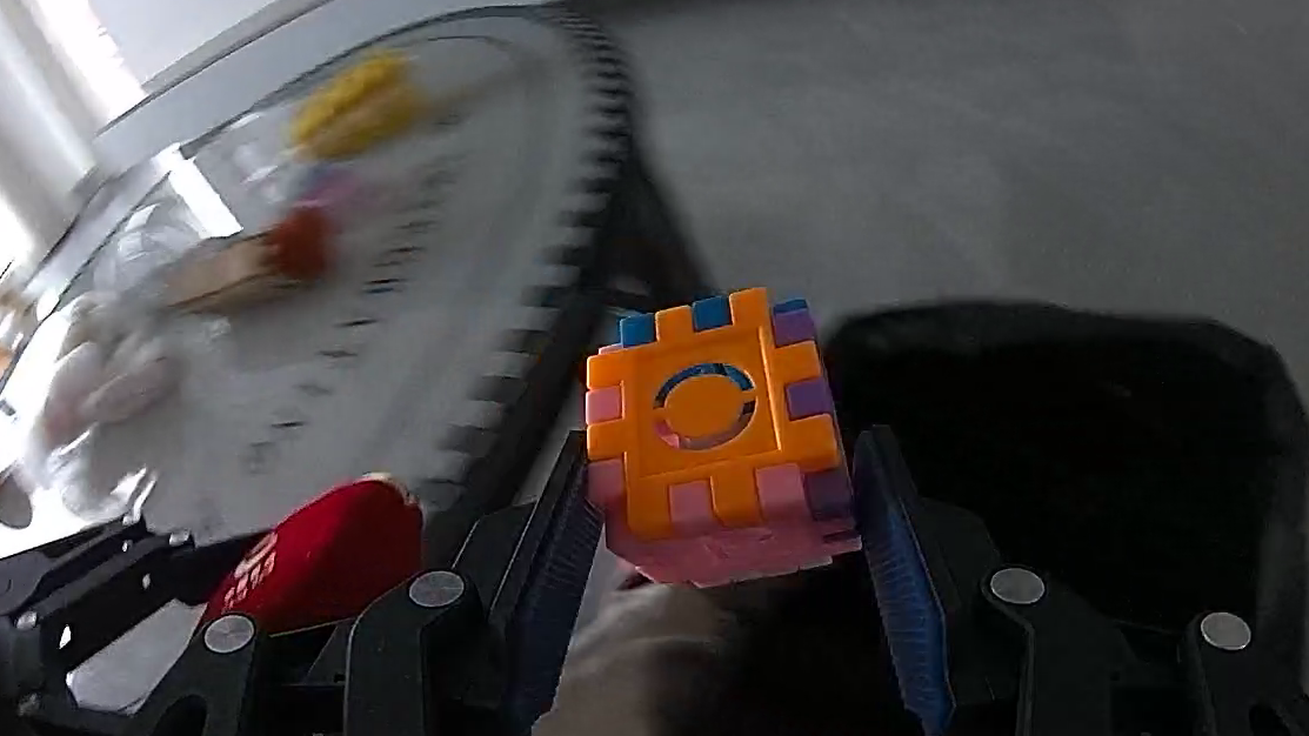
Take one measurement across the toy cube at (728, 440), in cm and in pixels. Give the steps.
Real size: about 3.6 cm
Edge pixels: (587, 474), (834, 415)
Apparent size = sqrt((834 - 587)^2 + (474 - 415)^2) = 254 px
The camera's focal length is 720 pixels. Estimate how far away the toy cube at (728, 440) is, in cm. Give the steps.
Depth = focal length * real size / apparent size = 720 * 3.6 / 254 = 10.2 cm
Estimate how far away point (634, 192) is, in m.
0.339
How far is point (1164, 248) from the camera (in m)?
0.717
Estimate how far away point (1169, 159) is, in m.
0.808
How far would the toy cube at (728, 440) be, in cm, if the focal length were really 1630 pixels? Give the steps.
Depth = focal length * real size / apparent size = 1630 * 3.6 / 254 = 23.1 cm
